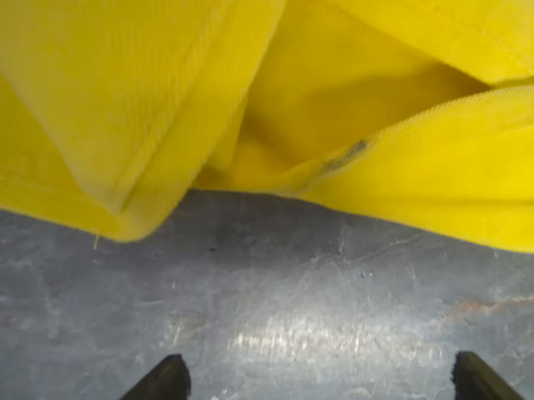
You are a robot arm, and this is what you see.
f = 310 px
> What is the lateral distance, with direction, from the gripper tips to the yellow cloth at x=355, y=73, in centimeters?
Right by 1.9cm
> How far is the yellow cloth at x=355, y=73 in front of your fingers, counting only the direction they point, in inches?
~3.1in
